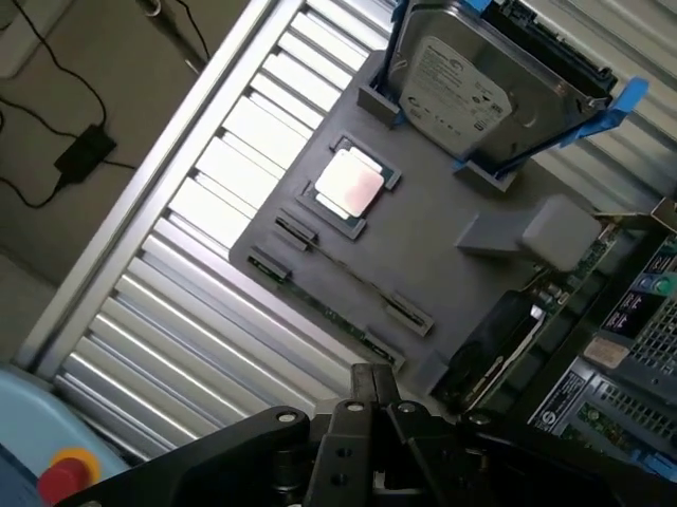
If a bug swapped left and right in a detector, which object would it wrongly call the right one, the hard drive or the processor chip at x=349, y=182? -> The processor chip.
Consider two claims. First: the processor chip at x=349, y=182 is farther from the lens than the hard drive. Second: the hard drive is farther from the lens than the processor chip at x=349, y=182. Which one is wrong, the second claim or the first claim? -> The second claim.
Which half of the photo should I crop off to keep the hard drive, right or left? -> Left.
